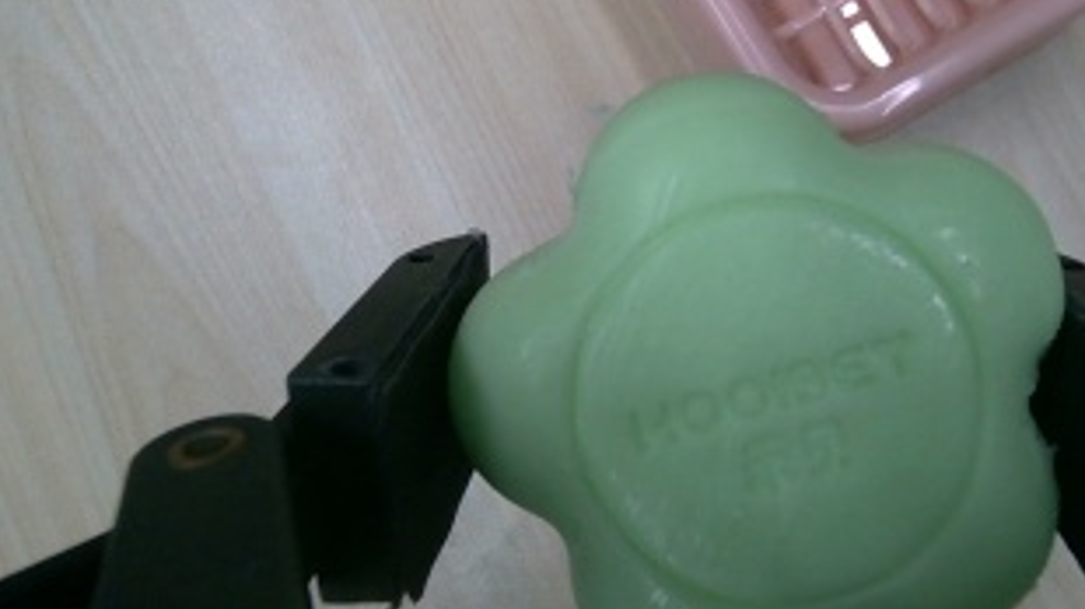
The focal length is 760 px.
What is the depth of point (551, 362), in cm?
7.2
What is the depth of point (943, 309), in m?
0.07
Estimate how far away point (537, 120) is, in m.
0.17
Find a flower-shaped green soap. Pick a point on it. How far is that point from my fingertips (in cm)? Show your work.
Where the fingertips would meet: at (717, 271), depth: about 11.2 cm
Flower-shaped green soap: at (743, 365), depth: about 6.9 cm
Ahead = object depth - fingertip depth = 6.9 - 11.2 = -4.3 cm
Right of the fingertips: about -0.1 cm
Down from the fingertips: about 0.6 cm
Total distance = sqrt(ahead^2 + right^2 + down^2) = sqrt((-4.3)^2 + (-0.1)^2 + 0.6^2) = 4.3 cm
